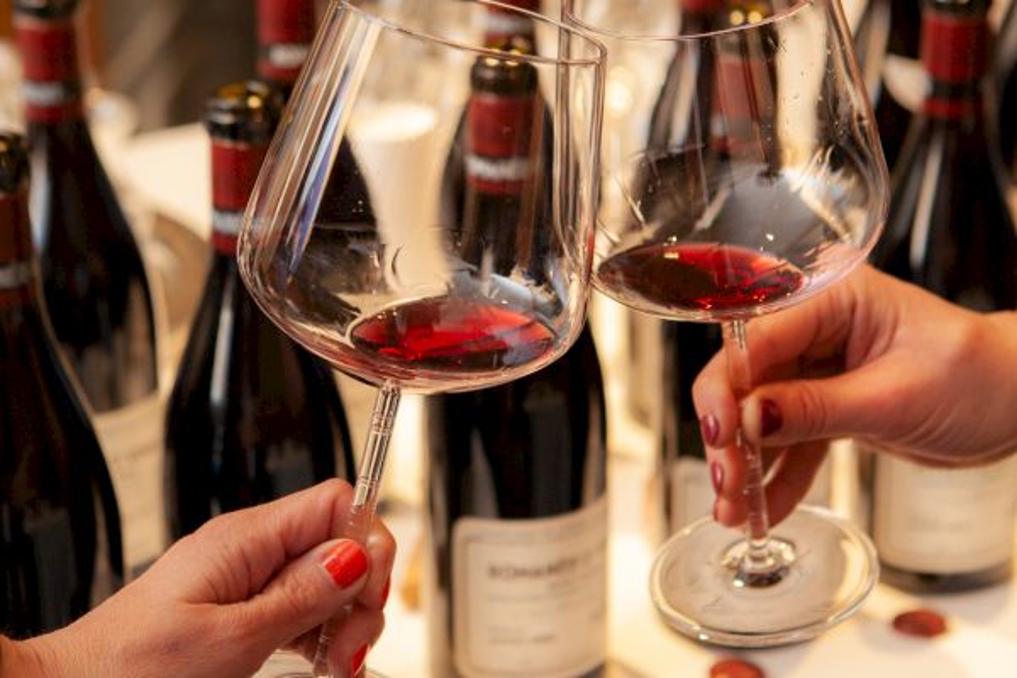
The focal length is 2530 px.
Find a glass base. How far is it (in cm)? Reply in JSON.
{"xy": [763, 590], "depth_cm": 98.2}
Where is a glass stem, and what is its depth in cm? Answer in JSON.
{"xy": [758, 517], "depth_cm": 98.1}
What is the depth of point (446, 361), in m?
0.815
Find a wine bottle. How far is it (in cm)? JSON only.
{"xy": [244, 360], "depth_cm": 111.4}
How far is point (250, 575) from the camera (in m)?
0.833
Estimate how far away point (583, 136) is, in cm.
79.9
